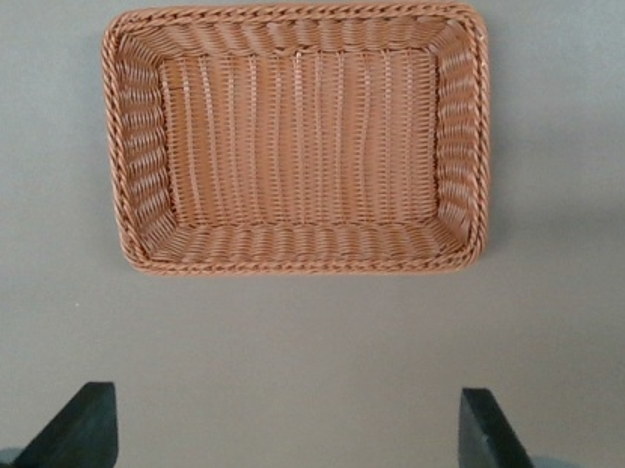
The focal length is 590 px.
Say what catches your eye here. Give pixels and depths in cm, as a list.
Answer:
- brown basket (295, 27): 52.5 cm

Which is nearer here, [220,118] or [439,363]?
[220,118]

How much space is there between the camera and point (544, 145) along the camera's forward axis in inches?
22.67

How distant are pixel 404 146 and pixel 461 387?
269mm

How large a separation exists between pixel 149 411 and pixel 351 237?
303 millimetres

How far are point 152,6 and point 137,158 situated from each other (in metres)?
0.152

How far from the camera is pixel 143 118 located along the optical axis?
1.848ft

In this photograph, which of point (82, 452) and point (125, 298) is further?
point (125, 298)

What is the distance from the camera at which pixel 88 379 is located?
65.7cm

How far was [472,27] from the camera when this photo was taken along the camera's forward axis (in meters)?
0.495

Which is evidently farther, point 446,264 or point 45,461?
point 446,264

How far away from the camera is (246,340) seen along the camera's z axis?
63.8cm

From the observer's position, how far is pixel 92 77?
1.912ft

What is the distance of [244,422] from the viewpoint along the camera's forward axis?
66.0 cm

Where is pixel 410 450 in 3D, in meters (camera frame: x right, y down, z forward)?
(0.109, 0.240, 0.657)

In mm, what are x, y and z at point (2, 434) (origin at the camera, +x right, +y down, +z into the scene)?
(-351, 226, 678)

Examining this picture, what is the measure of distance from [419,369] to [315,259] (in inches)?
7.23

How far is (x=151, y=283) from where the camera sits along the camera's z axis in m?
0.629
